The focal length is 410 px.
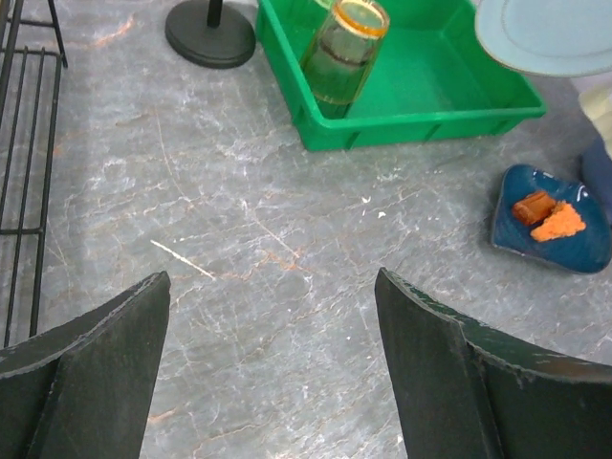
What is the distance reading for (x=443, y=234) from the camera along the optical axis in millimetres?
499

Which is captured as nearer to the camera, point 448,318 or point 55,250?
point 448,318

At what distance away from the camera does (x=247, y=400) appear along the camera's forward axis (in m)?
0.340

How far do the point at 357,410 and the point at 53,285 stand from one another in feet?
0.927

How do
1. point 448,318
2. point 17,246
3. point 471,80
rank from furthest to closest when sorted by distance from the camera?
point 471,80 → point 17,246 → point 448,318

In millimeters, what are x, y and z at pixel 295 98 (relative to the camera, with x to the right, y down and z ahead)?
(-14, -153, 483)

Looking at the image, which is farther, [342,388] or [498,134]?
[498,134]

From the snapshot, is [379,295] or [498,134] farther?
[498,134]

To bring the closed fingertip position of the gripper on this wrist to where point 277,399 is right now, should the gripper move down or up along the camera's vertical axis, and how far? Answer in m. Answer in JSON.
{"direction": "down", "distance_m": 0.125}

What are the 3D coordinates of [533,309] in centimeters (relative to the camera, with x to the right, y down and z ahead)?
(26.1, 9.2, 49.1)

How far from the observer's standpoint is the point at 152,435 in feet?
1.000

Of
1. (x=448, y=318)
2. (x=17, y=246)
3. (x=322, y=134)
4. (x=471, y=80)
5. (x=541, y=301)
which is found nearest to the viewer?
(x=448, y=318)

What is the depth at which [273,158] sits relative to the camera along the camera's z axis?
1.533 feet

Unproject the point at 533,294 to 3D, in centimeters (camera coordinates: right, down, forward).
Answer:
(26.8, 7.6, 50.3)

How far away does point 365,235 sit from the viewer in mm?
460

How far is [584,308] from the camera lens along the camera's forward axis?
0.520 m

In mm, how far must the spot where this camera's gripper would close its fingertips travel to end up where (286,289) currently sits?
252

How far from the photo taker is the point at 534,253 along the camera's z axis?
0.517 meters

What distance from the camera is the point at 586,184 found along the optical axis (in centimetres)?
62.0

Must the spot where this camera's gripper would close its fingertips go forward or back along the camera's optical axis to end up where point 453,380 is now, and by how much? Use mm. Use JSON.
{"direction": "back", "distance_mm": 60}

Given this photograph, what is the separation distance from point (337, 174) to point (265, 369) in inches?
9.43

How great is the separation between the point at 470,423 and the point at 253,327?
11.98 inches

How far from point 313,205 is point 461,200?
206 mm

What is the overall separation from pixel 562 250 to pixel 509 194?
95 mm

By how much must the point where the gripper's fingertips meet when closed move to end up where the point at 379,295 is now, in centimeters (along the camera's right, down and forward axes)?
(3.8, 0.4, 0.0)

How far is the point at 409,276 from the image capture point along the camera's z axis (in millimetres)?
455
